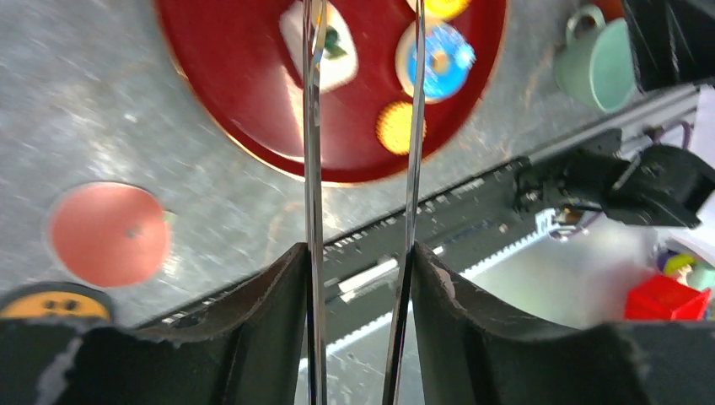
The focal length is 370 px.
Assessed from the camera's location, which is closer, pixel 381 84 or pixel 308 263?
pixel 308 263

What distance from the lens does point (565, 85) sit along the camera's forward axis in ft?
1.387

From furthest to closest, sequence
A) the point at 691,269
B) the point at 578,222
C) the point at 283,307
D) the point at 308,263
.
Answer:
1. the point at 691,269
2. the point at 578,222
3. the point at 308,263
4. the point at 283,307

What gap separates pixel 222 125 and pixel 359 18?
0.146 meters

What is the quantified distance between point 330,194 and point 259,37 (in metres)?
0.147

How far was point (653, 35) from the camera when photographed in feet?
0.755

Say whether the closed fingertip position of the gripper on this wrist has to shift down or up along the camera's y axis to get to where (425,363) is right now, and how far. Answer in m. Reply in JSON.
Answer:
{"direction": "down", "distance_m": 0.029}

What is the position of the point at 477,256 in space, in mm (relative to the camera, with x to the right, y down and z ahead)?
(147, 68, 467)

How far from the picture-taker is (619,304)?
69.4 cm

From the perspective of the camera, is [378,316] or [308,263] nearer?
[308,263]

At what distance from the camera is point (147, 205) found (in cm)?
28.2

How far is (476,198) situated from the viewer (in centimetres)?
43.7

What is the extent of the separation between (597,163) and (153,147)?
1.576ft

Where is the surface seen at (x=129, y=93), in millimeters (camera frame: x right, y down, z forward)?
(-165, -78, 255)

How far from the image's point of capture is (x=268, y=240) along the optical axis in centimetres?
33.7

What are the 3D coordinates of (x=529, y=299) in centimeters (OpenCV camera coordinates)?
(25.3, 14.7, 55.3)

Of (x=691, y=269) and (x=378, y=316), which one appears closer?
(x=378, y=316)

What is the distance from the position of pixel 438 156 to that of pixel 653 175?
226 millimetres

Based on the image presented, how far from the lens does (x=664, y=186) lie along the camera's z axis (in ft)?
1.215

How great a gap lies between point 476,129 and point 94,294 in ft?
1.282

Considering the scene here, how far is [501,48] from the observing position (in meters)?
0.386

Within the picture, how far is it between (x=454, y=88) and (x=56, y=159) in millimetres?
318

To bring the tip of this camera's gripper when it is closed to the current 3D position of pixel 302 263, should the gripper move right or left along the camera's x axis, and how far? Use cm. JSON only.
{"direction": "left", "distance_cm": 1.8}

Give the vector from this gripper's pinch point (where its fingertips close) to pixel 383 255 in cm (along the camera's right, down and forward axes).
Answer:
(2.4, 3.8, 25.2)

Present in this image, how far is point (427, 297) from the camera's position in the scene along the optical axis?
0.102m

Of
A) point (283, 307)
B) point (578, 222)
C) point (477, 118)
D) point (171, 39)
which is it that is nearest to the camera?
point (283, 307)

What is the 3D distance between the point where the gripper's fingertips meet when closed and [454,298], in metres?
0.067
